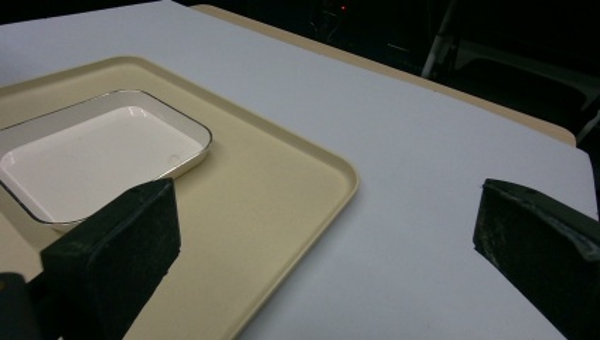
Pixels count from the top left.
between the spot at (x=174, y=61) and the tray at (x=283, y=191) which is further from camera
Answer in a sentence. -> Of the spot at (x=174, y=61) and the tray at (x=283, y=191), the one with the larger depth is the spot at (x=174, y=61).
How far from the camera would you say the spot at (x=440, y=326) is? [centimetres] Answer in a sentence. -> The spot at (x=440, y=326) is at a depth of 20.0 centimetres.
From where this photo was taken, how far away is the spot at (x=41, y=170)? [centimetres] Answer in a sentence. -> The spot at (x=41, y=170) appears at a camera distance of 26.5 centimetres.
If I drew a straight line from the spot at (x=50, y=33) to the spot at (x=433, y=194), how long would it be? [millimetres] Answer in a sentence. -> A straight line from the spot at (x=50, y=33) to the spot at (x=433, y=194) would be 604 millimetres long.
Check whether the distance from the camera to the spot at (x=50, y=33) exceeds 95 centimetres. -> nope
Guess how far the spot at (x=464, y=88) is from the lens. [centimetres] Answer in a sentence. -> Measured from the camera, the spot at (x=464, y=88) is 101.9 centimetres away.
